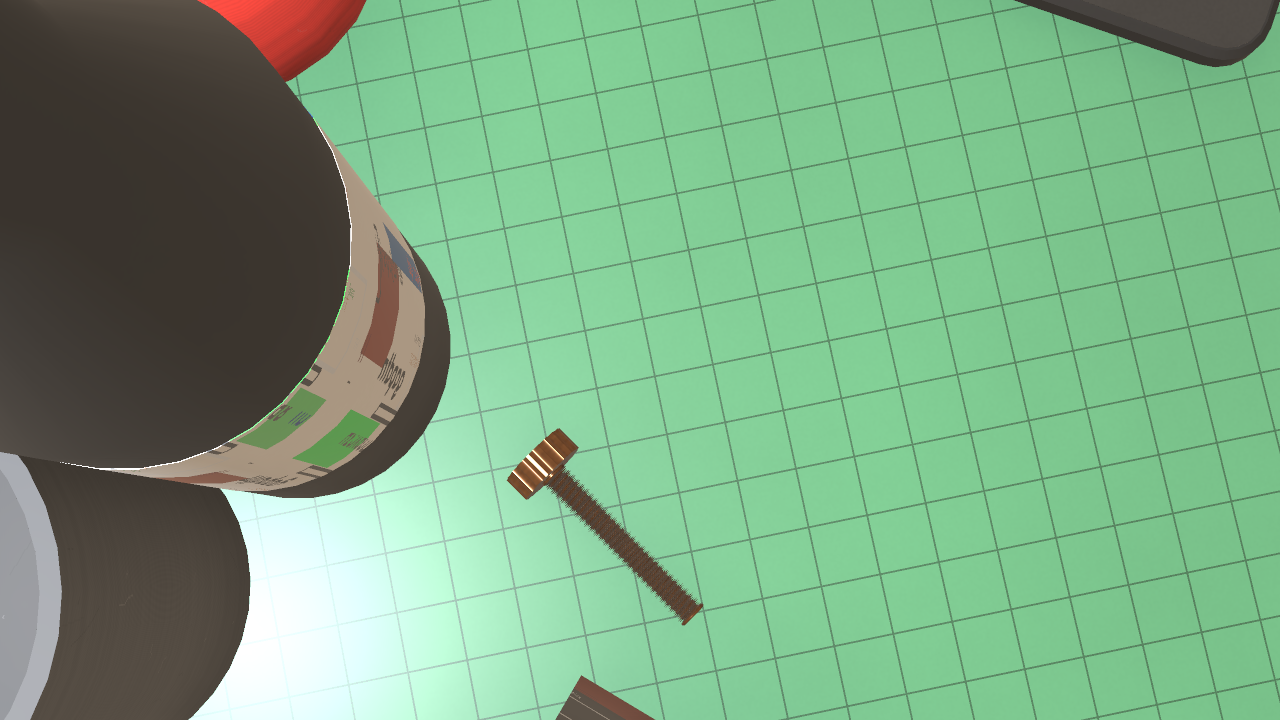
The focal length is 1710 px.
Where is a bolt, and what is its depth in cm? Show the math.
Pixel: (551, 473)
Endpoints: (531, 452), (694, 615)
Size in the image = sqrt((694 - 531)**2 + (615 - 452)**2) = 231 px
Actual size ~ 4.4 cm
Depth = focal length * actual size / size in the image = 1710 * 4.4 / 231 = 32.6 cm
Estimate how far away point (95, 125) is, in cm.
16.6
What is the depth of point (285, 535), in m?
0.339
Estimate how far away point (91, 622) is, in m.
0.242
